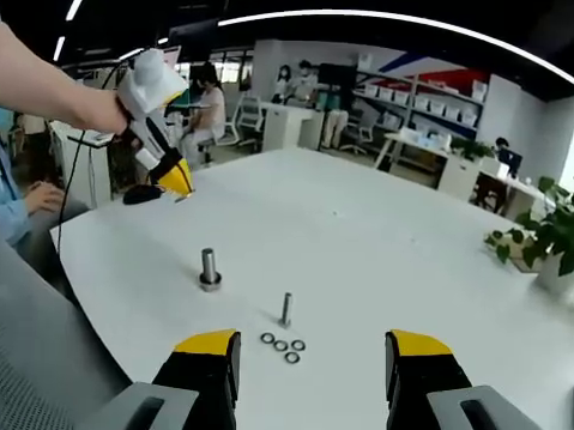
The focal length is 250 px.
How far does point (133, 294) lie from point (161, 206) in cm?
30.5

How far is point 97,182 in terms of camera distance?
908 mm

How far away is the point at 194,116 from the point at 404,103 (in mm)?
4214

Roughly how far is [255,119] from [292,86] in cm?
170.8

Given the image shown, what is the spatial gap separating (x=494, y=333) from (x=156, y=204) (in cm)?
81.3

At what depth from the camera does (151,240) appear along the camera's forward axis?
46.4 cm

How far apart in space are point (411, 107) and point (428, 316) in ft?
17.348

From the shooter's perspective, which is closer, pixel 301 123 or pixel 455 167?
pixel 455 167

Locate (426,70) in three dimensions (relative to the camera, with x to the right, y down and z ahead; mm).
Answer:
(2875, -3116, 4113)

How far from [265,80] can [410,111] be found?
139.41 inches

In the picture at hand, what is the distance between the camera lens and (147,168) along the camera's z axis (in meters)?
0.289

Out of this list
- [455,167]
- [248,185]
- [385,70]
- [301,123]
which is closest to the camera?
[248,185]

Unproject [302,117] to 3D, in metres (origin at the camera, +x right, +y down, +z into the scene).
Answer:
(0.231, -1.536, 3.788)

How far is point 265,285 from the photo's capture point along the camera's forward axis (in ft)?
1.319

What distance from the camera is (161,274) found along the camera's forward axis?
1.263ft

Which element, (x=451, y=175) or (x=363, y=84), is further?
(x=363, y=84)

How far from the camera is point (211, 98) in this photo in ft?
7.509

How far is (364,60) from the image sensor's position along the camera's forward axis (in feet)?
15.345

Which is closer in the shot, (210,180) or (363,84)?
(210,180)

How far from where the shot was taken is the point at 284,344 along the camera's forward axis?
0.995 feet

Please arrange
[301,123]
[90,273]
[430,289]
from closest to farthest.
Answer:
[90,273] < [430,289] < [301,123]

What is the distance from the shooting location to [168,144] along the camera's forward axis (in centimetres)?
32.2

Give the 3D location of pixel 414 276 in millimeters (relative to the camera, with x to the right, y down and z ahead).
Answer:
(257, 125, 458)
